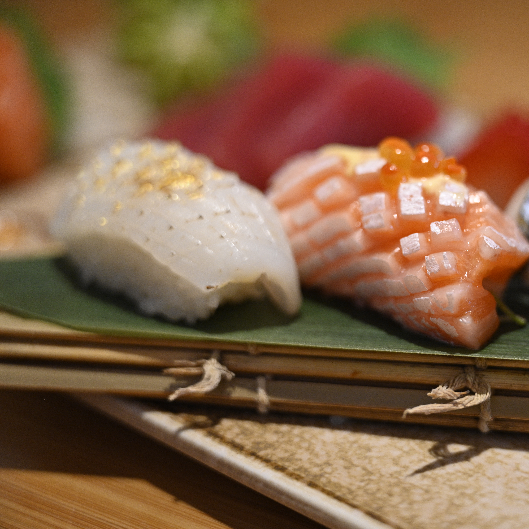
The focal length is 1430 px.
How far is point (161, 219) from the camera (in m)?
0.352
